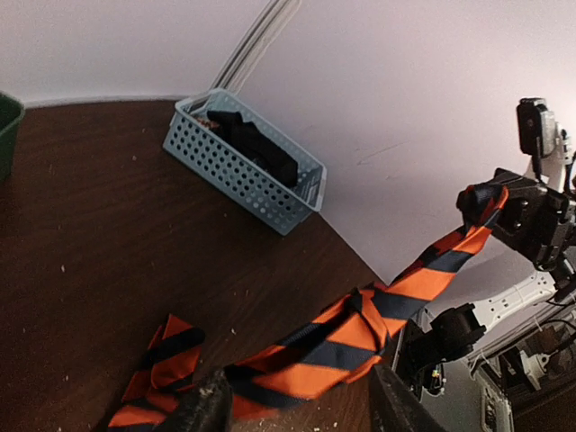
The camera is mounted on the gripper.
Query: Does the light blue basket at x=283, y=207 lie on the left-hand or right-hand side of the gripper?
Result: left
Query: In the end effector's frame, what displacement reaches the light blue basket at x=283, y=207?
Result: 2.9 cm left, then 9.5 cm down, then 39.6 cm forward.
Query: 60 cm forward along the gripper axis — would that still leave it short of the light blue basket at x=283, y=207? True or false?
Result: False.
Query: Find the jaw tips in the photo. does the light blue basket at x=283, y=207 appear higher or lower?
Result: Higher.
